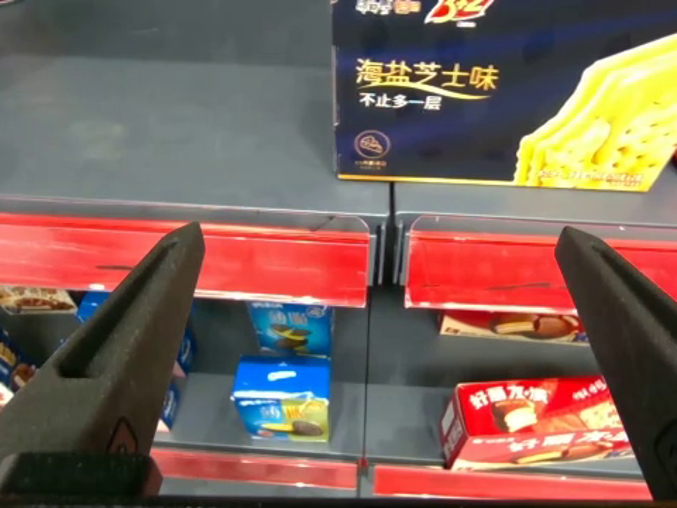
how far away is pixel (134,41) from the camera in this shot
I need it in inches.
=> Somewhere near 13.3 in.
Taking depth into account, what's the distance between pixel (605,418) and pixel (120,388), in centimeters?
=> I'd say 52.9 cm.
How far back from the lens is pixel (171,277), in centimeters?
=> 9.9 cm from the camera.
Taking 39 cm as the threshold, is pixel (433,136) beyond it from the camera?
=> No
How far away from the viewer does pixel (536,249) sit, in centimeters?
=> Maybe 21.9 cm.
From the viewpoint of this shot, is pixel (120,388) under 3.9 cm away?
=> No
